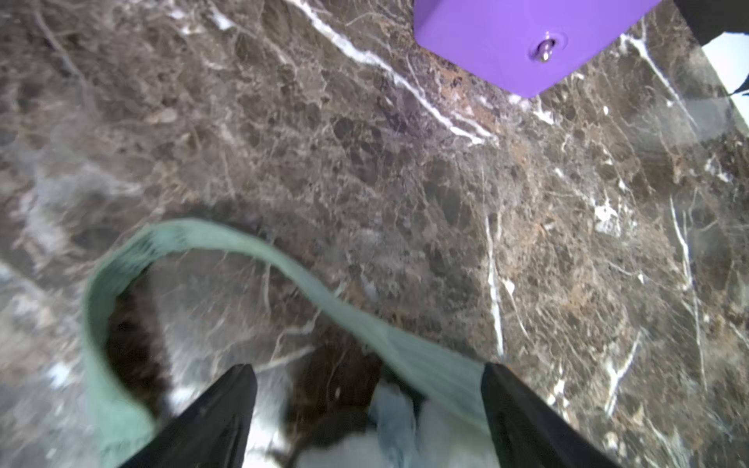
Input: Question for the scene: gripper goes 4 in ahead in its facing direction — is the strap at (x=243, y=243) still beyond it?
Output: no
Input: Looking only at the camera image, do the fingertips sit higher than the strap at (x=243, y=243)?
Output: no
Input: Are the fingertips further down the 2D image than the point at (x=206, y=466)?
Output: no
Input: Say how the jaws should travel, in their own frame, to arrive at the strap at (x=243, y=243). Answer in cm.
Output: left 6; up 3; forward 4
